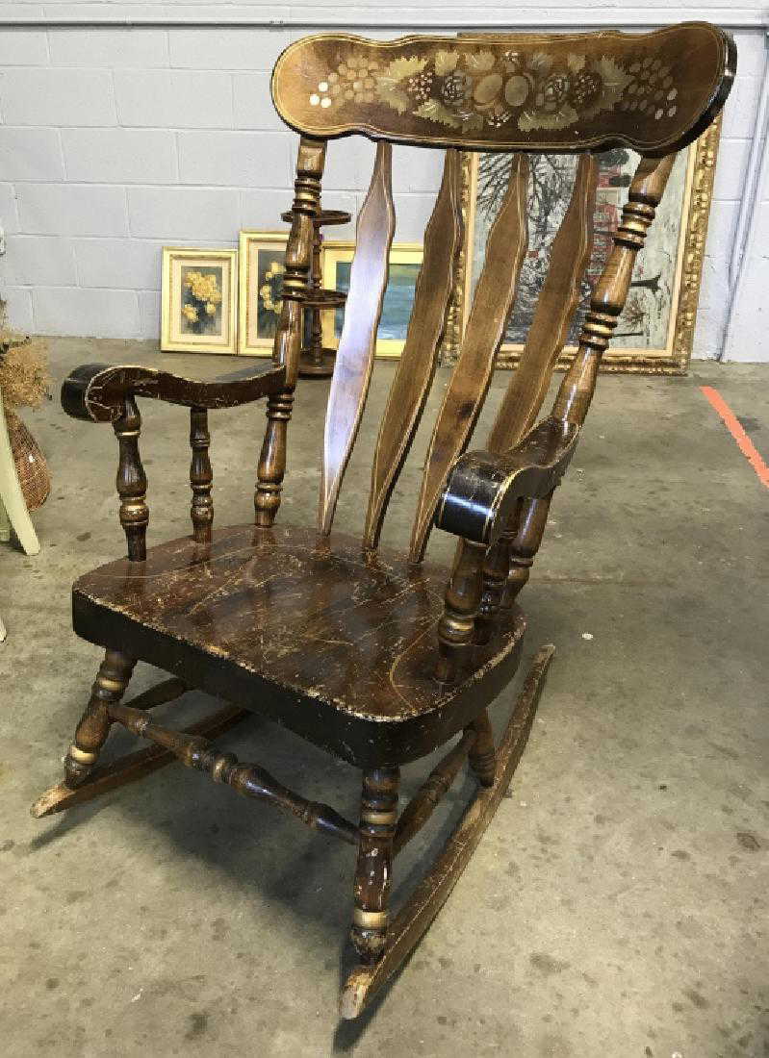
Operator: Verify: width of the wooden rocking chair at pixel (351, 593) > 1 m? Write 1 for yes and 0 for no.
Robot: 0
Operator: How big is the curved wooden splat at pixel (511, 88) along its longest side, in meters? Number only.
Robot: 0.6
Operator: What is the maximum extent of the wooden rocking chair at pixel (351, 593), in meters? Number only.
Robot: 1.2
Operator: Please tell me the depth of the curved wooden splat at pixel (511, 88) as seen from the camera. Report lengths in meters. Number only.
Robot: 1.8
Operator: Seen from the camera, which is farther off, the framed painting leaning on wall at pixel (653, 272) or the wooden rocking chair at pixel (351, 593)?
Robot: framed painting leaning on wall
